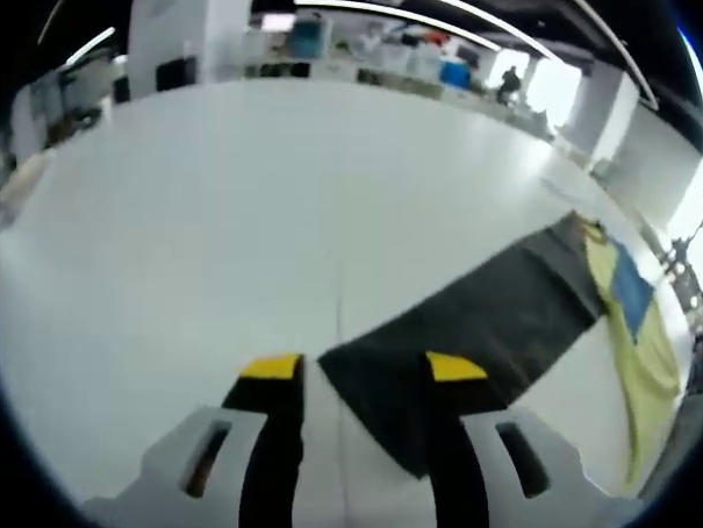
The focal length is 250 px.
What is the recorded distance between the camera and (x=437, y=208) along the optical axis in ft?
0.760

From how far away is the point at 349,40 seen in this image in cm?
358.9

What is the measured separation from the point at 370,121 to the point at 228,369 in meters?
0.423

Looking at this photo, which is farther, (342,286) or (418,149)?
(418,149)

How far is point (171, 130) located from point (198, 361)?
412 millimetres

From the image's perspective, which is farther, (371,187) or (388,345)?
(371,187)

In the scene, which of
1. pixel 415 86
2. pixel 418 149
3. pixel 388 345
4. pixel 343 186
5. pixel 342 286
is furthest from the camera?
pixel 415 86

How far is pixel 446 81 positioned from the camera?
175.1cm

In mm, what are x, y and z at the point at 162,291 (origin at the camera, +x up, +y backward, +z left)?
(-20, -131, 129)

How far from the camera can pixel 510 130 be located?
2.276ft

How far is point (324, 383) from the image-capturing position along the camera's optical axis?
0.117 metres

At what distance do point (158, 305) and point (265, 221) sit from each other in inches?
4.14

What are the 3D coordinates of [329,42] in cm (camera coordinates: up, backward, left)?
(173.2, -135.5, 19.5)

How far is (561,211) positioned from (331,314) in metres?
0.434

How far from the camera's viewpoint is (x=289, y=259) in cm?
16.5

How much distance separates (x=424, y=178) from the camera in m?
0.270

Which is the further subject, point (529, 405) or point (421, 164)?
point (421, 164)

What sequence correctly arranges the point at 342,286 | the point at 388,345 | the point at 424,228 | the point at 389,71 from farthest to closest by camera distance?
1. the point at 389,71
2. the point at 424,228
3. the point at 342,286
4. the point at 388,345

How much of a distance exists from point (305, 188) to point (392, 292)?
12.8 centimetres

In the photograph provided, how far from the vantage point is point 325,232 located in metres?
0.187

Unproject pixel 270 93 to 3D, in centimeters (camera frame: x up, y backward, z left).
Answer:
(40.9, -47.3, 20.3)

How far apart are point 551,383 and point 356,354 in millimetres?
149

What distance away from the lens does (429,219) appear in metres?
0.218
